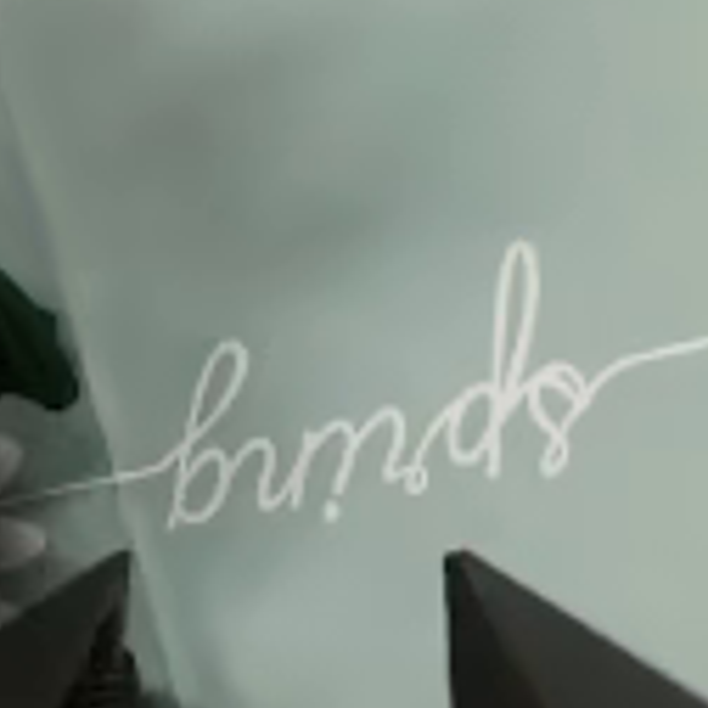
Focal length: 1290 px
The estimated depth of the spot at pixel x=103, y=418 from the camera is twenty-nine centimetres.
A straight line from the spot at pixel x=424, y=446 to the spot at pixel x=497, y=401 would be two centimetres long.
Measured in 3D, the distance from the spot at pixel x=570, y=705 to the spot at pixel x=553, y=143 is thirteen centimetres.
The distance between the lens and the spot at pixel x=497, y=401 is twenty-six centimetres.
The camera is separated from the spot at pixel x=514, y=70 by twenty-five centimetres.
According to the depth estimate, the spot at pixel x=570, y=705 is fourteen centimetres from the camera.
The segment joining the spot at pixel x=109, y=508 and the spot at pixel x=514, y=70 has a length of thirteen centimetres.
